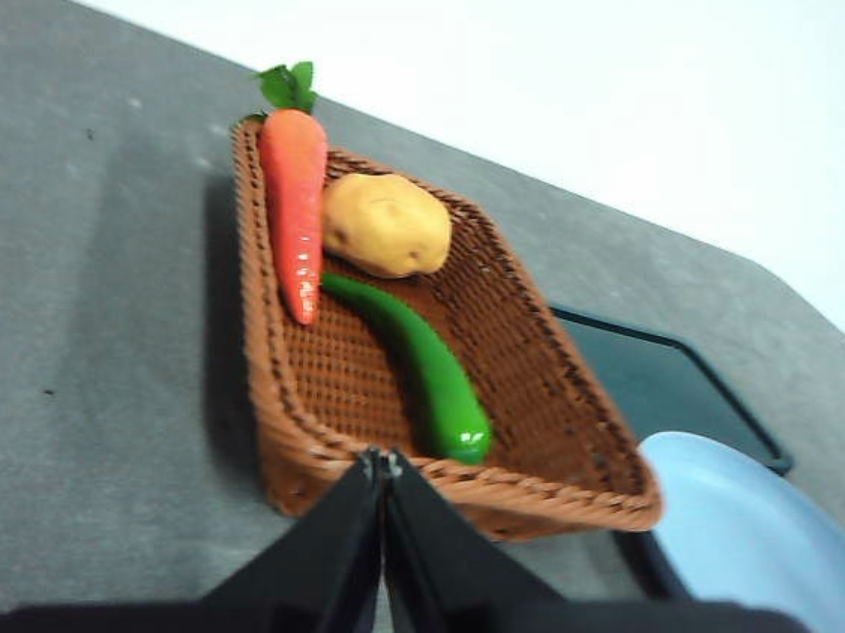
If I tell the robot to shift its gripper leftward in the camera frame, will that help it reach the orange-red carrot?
Yes.

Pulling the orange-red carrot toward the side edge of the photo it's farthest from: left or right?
Right.

